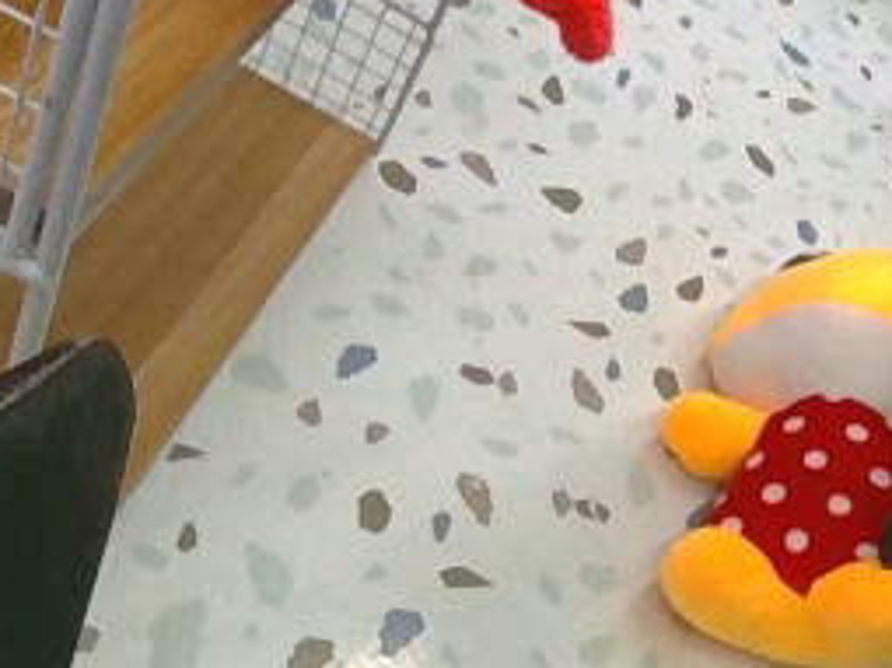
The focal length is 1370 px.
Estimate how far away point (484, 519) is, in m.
0.480
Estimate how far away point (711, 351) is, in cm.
57.1
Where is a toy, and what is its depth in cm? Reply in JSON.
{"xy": [802, 424], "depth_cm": 50.6}
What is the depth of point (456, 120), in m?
0.612
